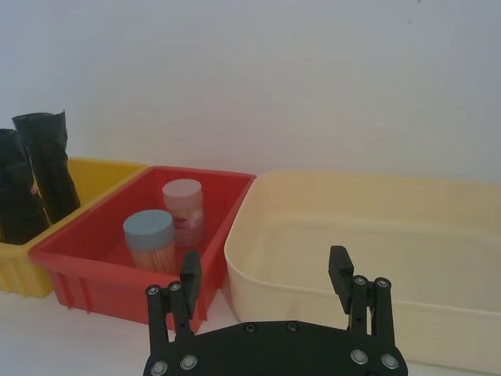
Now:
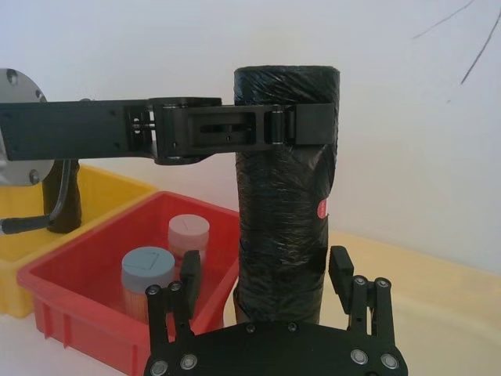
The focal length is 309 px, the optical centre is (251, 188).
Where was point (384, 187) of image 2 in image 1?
[363, 120]
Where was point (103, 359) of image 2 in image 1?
[125, 316]
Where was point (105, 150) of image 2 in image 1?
moved
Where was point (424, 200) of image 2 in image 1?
[403, 125]
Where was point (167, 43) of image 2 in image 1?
[126, 18]
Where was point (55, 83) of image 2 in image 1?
[24, 82]
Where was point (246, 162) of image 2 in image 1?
moved
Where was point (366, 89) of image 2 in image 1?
[328, 25]
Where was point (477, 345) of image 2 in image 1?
[470, 248]
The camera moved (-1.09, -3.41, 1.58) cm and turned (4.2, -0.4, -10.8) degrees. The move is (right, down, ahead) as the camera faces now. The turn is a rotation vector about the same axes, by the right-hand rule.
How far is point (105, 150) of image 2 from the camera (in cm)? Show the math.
In image 1: it moved, so can't triangulate
Estimated depth ~ 11.9 cm
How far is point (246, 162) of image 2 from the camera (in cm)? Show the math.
In image 1: it moved, so can't triangulate
Estimated depth ~ 13.8 cm
